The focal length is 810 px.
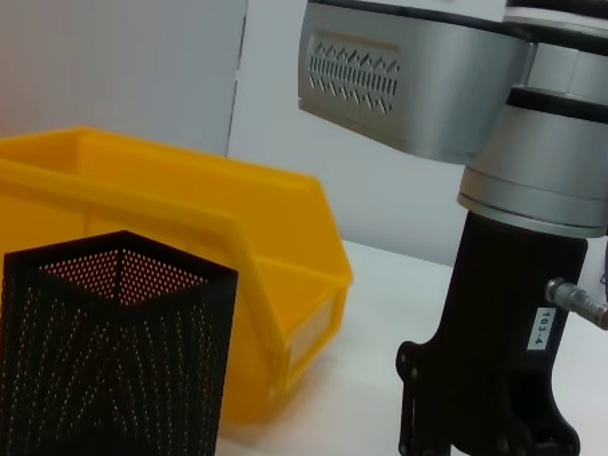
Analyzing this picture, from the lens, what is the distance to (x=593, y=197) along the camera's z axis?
0.901ft

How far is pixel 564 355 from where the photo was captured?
2.086 feet

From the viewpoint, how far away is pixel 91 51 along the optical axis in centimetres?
61.1

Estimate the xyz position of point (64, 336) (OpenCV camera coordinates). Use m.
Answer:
(-0.093, 0.042, 0.313)

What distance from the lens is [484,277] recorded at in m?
0.290

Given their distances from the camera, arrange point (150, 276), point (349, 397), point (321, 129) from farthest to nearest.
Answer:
point (321, 129)
point (349, 397)
point (150, 276)

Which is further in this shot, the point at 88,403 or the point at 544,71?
the point at 88,403

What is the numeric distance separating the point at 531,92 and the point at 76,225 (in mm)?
260

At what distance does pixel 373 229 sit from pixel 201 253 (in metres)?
0.468

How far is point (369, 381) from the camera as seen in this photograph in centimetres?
53.0

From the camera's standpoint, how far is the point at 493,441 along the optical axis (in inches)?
11.63

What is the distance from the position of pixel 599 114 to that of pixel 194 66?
55.6 cm

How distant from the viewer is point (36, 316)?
0.320 m

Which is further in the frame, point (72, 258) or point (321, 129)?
point (321, 129)

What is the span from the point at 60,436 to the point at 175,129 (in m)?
0.478

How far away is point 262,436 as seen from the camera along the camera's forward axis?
439 mm

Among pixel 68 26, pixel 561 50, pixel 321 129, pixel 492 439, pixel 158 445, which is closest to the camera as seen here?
pixel 561 50

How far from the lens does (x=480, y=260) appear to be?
291mm

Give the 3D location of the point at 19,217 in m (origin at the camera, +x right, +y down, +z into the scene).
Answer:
(-0.158, -0.006, 0.444)

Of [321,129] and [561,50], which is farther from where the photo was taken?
[321,129]

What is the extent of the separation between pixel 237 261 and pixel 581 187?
0.598 feet

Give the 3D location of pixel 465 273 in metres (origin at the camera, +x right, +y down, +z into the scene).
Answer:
(0.058, 0.016, 0.297)

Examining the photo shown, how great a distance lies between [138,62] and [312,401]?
34.0cm
